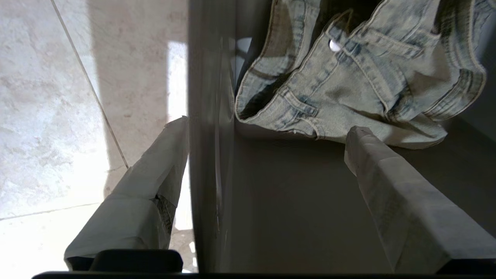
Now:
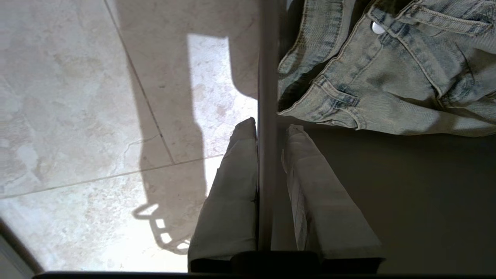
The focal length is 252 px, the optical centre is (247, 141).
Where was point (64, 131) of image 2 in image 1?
[13, 159]
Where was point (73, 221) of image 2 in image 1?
[23, 255]
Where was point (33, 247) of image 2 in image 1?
out of view
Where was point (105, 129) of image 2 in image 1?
[62, 158]
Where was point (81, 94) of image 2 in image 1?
[34, 120]
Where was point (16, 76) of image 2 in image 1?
out of view
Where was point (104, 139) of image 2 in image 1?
[61, 169]
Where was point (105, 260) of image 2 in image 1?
out of view
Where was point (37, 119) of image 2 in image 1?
out of view
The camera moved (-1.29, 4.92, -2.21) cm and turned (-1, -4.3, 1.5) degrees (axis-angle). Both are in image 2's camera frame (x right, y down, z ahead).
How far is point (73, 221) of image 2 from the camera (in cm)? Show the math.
In image 1: (23, 255)
Lens distortion: small
Corrected for the turn = (23, 255) rotated by (1, 4.3, -1.5) degrees = (59, 248)
Disparity in y = 248 − 221 = 27 px
Pixels from centre = 248 − 141 = 107 px
Depth = (focal length × move down − pixels from centre × move ahead) ÷ disparity = (252 × 4.92 − 107 × (-2.21)) ÷ 27 = (1239.84 − (-236.47)) ÷ 27 = 1476.31 ÷ 27 = 54.7 cm
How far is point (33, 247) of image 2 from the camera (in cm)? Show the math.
In image 1: out of view, so can't triangulate
Estimated depth ≈ 58.0 cm
